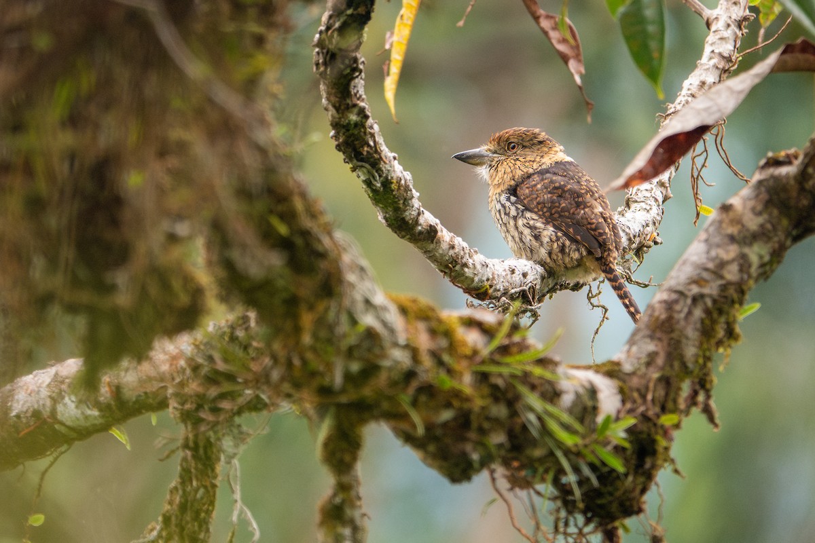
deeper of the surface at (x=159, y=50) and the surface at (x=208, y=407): surface at (x=208, y=407)
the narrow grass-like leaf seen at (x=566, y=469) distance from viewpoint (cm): 79.6
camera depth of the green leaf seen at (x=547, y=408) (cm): 79.0
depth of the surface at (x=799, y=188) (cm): 82.3
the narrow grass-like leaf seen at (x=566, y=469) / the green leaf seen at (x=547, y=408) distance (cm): 4.6
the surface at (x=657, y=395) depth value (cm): 82.3
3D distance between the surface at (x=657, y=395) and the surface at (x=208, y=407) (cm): 33.4
